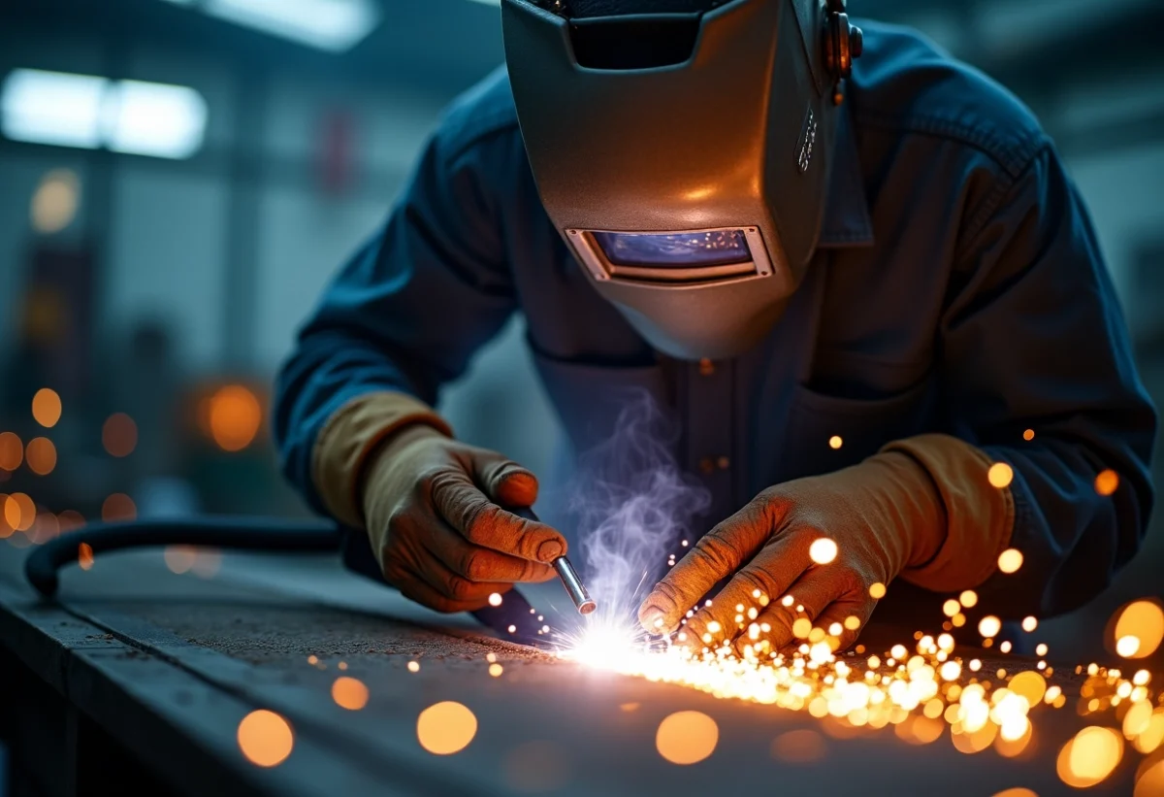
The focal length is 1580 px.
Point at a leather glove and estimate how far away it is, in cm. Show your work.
Pixel: (862, 536)
Opposite edges: (639, 620), (1006, 490)
Size in the image = √((1006 − 639)² + (620 − 490)²) = 389 px
True size ≈ 26.1 cm
Depth = focal length × true size / size in the image = 1580 × 26.1 / 389 = 106.0 cm
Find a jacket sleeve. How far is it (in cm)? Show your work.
Pixel: (1048, 389)
Opposite edges: (1019, 173), (1076, 606)
Size in the image = √((1076 − 1019)² + (606 − 173)²) = 437 px
True size ≈ 32.6 cm
Depth = focal length × true size / size in the image = 1580 × 32.6 / 437 = 117.9 cm
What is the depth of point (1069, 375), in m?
1.18
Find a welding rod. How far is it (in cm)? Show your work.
Pixel: (565, 572)
Opposite edges: (522, 507), (590, 612)
Size in the image = √((590 − 522)² + (612 − 507)²) = 125 px
True size ≈ 8.2 cm
Depth = focal length × true size / size in the image = 1580 × 8.2 / 125 = 103.6 cm
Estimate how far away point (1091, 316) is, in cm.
117.5
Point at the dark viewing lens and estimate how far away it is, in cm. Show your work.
Pixel: (675, 249)
Opposite edges: (598, 245), (750, 249)
Size in the image = √((750 − 598)² + (249 − 245)²) = 152 px
True size ≈ 10.1 cm
Depth = focal length × true size / size in the image = 1580 × 10.1 / 152 = 105.0 cm
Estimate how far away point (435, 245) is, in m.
1.40
